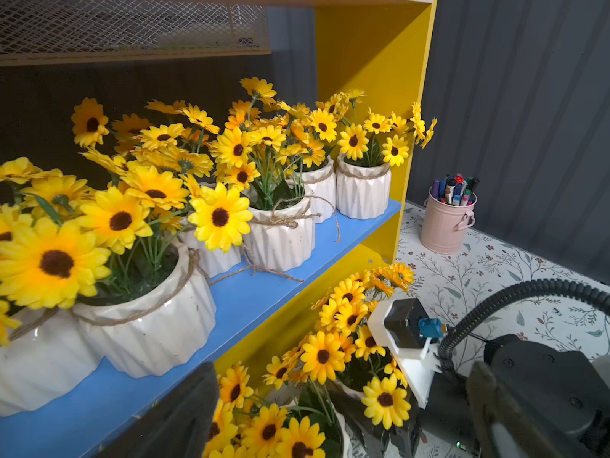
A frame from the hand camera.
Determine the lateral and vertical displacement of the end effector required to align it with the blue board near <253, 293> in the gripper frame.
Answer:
Left by 0.10 m, then down by 0.11 m.
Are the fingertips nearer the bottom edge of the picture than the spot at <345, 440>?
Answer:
No.
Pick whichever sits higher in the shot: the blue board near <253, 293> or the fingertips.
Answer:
The blue board near <253, 293>.
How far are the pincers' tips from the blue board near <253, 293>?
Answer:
Approximately 0.22 m.
